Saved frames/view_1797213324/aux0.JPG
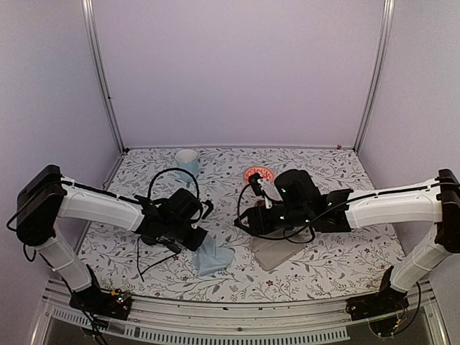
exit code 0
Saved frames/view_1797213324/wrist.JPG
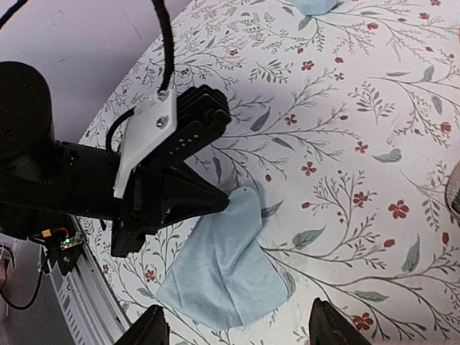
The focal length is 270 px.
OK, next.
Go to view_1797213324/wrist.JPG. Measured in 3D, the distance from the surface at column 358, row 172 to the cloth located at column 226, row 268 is 15.3 centimetres.
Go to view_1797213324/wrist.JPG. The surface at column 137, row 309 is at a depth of 28.7 centimetres.
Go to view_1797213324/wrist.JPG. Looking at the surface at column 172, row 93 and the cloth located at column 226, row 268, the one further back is the cloth located at column 226, row 268.
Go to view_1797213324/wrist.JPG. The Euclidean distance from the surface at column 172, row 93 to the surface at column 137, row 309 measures 25.8 centimetres.
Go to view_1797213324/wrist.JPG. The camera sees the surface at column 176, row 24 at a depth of 53.1 centimetres.
